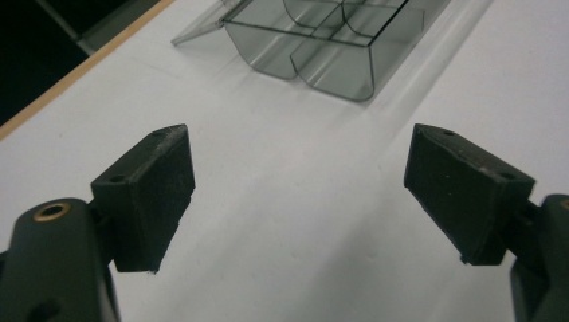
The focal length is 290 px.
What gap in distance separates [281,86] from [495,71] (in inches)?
5.31

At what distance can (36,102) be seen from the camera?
0.394 m

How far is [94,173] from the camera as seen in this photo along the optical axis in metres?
0.233

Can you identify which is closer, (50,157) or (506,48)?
(506,48)

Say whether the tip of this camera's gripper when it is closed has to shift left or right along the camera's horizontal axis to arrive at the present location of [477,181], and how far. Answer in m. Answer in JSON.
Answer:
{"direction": "right", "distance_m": 0.043}

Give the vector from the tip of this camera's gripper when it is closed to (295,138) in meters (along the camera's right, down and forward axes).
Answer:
(0.002, -0.010, 0.078)

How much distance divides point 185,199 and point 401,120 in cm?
12.8

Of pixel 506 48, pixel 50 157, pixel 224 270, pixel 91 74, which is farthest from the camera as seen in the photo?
pixel 91 74

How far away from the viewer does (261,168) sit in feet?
0.595

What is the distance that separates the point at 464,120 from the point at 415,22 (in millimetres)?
69

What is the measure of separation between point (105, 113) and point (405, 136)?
0.272 meters

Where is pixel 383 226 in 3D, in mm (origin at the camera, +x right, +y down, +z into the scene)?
(46, 31, 138)

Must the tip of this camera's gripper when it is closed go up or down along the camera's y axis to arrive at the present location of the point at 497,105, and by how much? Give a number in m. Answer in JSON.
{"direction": "up", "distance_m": 0.025}

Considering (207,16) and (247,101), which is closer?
(247,101)

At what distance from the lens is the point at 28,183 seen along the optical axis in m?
0.255

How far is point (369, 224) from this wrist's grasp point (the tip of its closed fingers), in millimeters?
60

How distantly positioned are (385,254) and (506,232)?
0.066 meters

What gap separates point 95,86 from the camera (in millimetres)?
321

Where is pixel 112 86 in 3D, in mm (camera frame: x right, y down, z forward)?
(-185, -81, 309)

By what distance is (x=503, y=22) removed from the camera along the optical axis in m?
0.185

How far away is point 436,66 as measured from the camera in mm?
182

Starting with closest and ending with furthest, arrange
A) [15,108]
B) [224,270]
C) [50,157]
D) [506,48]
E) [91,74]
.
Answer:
[224,270]
[506,48]
[50,157]
[91,74]
[15,108]

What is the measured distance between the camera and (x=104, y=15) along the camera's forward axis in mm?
1405

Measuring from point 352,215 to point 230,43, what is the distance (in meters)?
0.213

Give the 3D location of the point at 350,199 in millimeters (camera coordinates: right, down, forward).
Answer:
(34, 19, 151)

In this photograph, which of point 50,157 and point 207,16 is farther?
point 207,16

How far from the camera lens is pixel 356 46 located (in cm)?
14.6
